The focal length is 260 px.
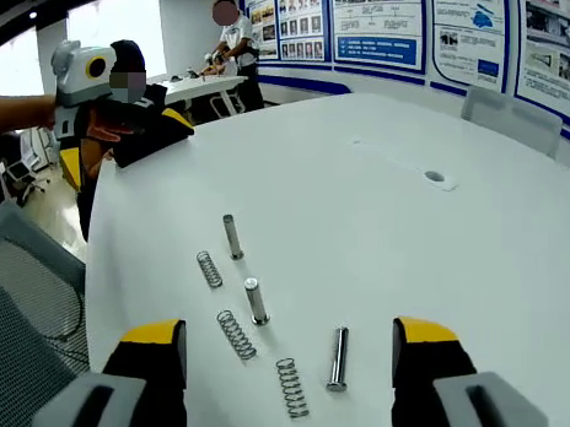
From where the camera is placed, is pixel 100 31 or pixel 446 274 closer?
pixel 446 274

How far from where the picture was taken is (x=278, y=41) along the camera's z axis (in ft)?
10.962

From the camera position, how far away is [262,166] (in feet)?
1.685

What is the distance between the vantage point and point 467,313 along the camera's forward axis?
20.8 cm

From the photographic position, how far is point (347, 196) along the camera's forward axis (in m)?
0.403

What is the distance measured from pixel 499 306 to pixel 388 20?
102.35 inches

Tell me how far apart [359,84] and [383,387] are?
2.922 meters

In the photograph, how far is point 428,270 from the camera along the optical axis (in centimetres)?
26.5

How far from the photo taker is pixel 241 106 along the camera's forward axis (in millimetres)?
2476

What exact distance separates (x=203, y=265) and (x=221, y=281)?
3.6cm

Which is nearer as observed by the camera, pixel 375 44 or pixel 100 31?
pixel 375 44

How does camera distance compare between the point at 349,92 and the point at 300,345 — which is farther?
the point at 349,92

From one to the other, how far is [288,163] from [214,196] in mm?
167

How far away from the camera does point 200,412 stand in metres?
0.158

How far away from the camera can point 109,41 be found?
9.358 feet

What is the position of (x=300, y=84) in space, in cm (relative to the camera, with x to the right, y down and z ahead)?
(21.6, -185.5, 338.6)

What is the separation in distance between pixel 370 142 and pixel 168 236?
489mm

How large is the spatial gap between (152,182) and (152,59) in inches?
173.55

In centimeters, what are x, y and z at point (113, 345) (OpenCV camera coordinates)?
(-18.1, 14.2, 20.4)

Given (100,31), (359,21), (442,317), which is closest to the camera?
(442,317)

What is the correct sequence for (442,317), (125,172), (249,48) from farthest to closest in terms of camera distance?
(249,48), (125,172), (442,317)

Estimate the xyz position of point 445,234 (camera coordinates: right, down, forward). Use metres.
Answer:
(0.220, 0.032, 0.308)

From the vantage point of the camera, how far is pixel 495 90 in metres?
1.314
